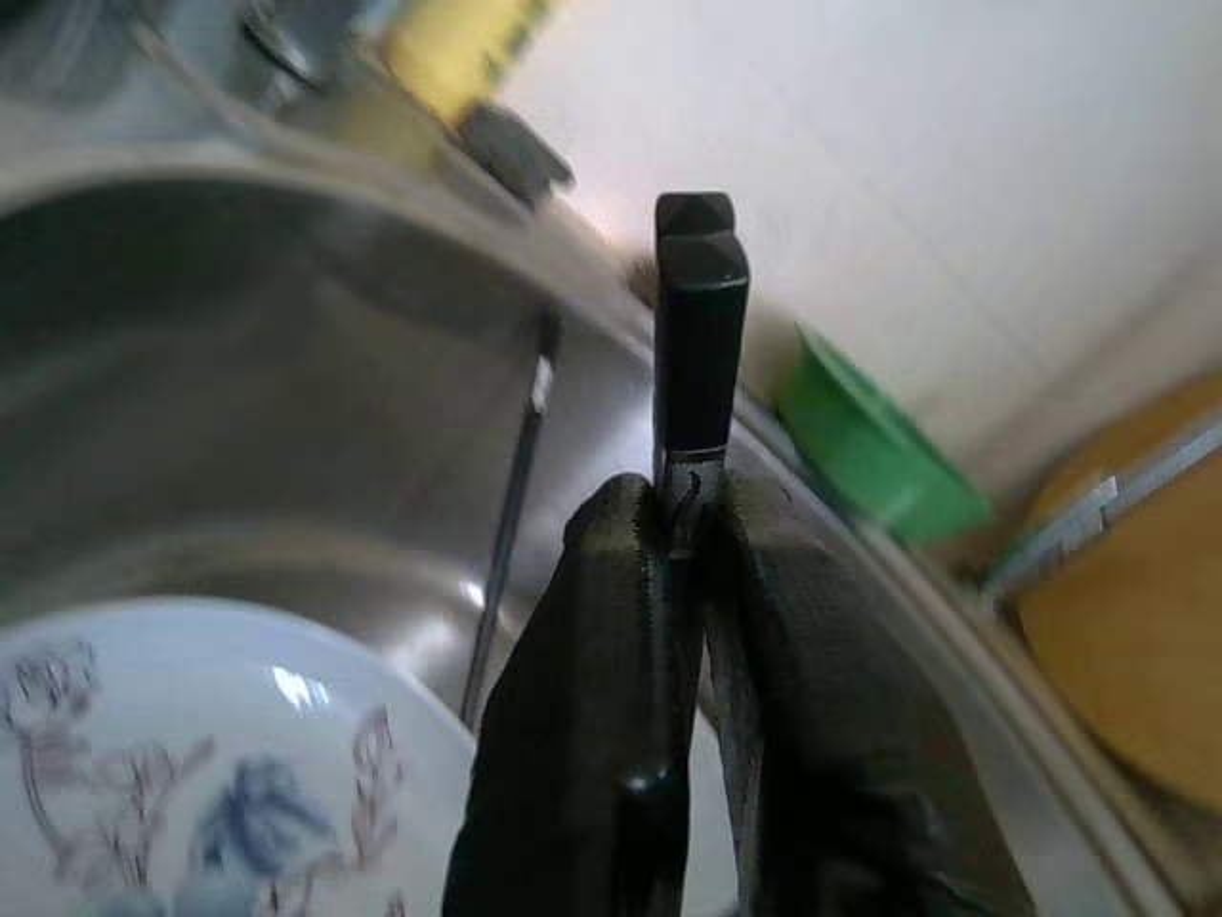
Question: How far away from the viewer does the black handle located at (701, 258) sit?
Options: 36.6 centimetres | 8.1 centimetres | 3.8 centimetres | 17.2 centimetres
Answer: 8.1 centimetres

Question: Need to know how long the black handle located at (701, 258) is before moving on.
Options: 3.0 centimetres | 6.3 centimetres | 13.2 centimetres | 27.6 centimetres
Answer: 3.0 centimetres

